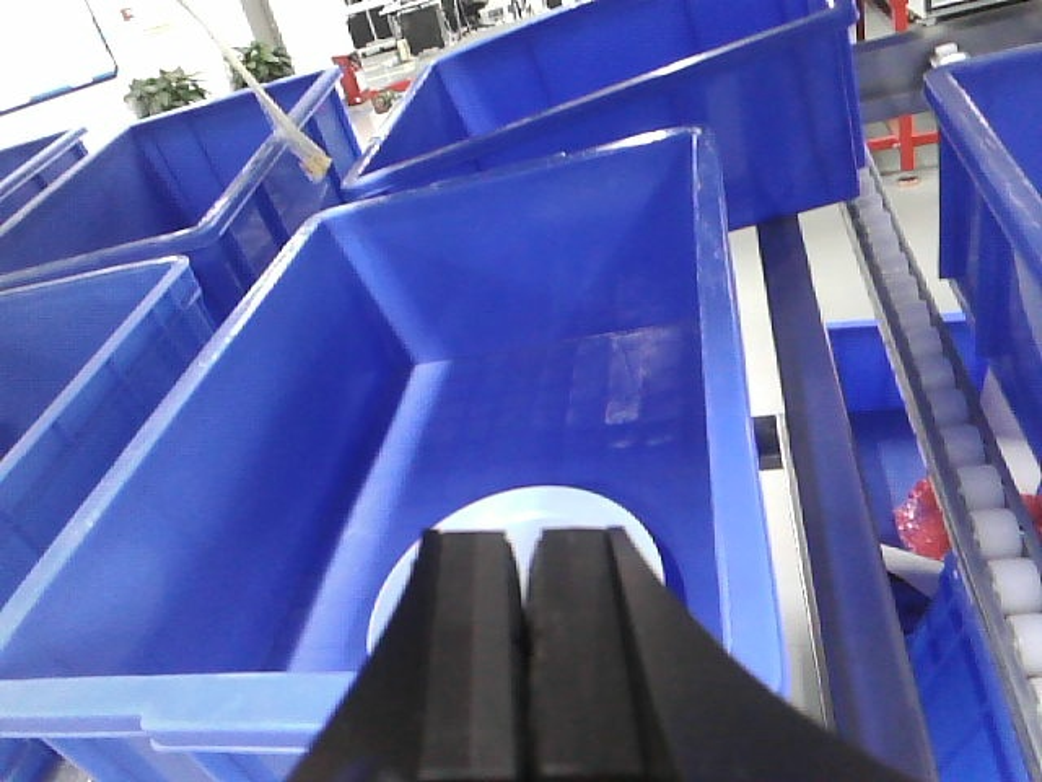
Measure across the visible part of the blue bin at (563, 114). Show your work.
True size: about 46.9 cm
Edges: (396, 114), (858, 114)
Apparent size = 858 - 396 = 462 px
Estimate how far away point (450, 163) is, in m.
0.73
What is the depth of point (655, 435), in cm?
58.9
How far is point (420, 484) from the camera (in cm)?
62.4
